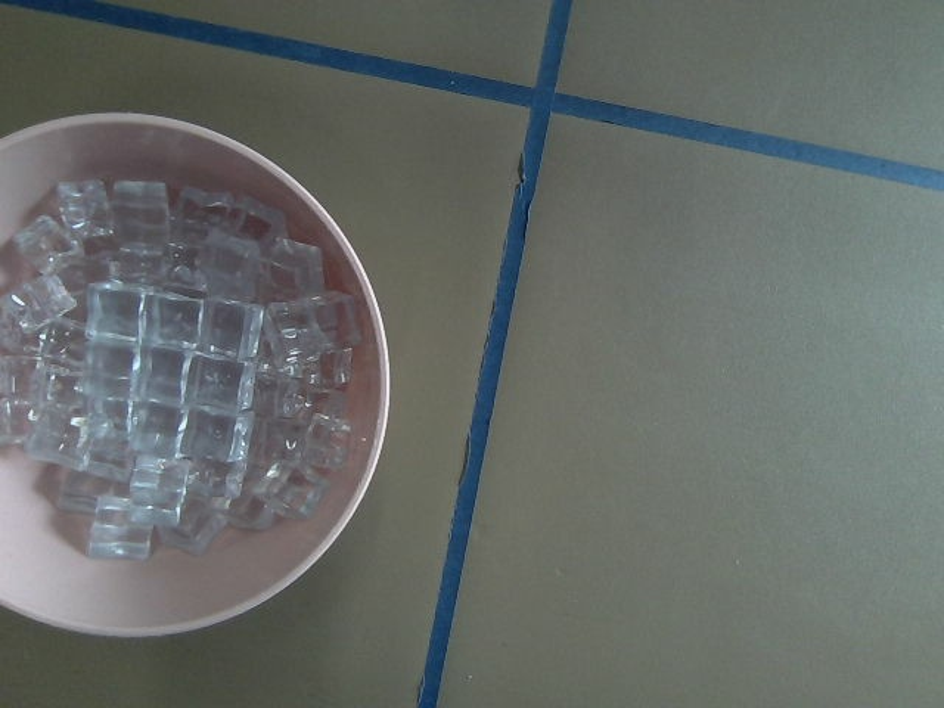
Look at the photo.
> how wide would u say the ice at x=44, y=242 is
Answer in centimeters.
2.2 cm
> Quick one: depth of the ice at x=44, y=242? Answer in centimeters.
30.1 cm
